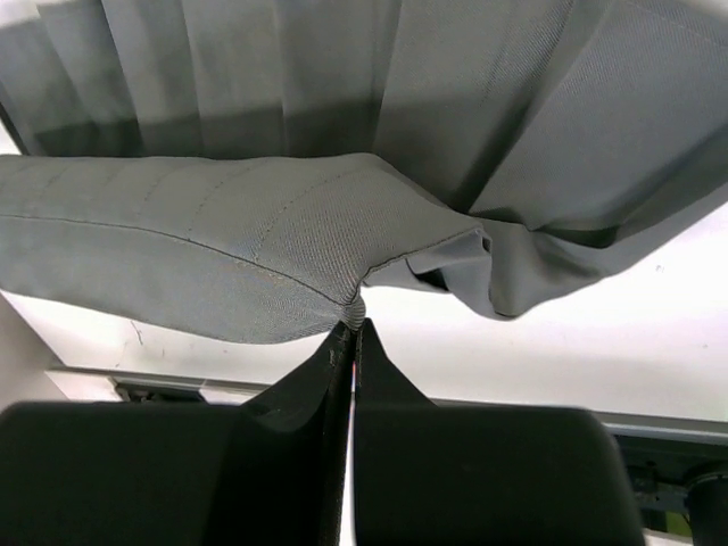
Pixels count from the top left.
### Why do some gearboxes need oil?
Oil cuts friction and wear between the gear teeth and helps carry heat away.

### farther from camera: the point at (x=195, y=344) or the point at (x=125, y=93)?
the point at (x=195, y=344)

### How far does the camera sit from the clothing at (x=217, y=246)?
168 millimeters

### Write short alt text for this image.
A black gripper pinches a piece of grey stitched fabric above a white surface.

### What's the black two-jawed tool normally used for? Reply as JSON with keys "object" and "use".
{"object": "gripper", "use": "grasping and holding items"}

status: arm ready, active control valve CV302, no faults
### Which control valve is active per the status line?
The active control valve is CV302.

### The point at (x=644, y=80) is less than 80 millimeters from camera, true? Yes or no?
no

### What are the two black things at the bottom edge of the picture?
They look like the gripper's own jaws, meeting near the middle.

